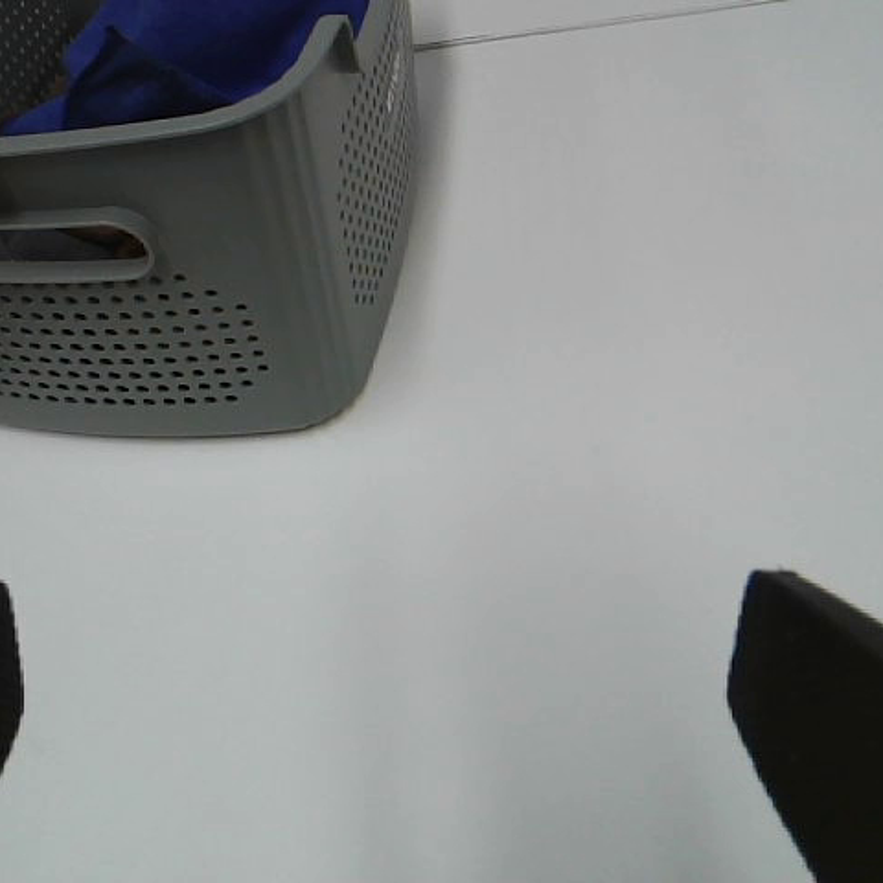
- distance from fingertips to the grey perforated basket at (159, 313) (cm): 29.6
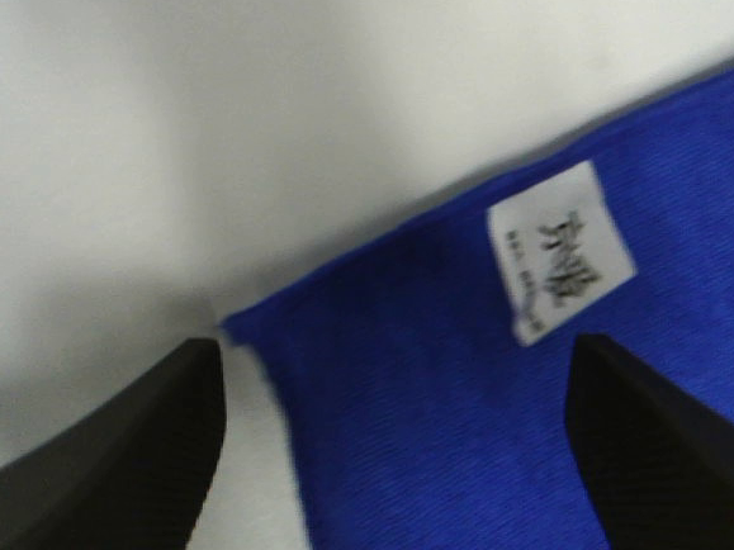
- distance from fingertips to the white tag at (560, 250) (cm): 4.9
